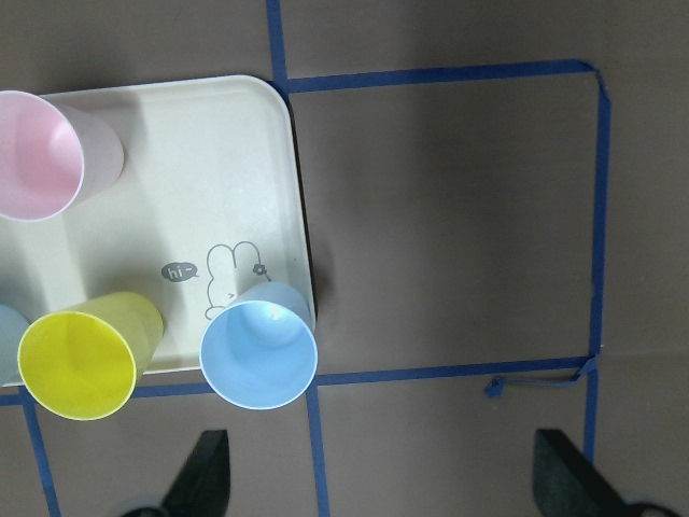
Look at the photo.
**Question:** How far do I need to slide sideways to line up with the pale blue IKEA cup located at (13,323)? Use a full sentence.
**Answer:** To be in line with the pale blue IKEA cup located at (13,323), the fingertips should slide 27.0 centimetres to the left.

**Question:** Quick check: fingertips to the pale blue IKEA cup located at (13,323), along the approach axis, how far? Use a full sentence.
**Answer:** Looking down the gripper's axis, the fingertips are behind the pale blue IKEA cup located at (13,323) by 21.9 centimetres.

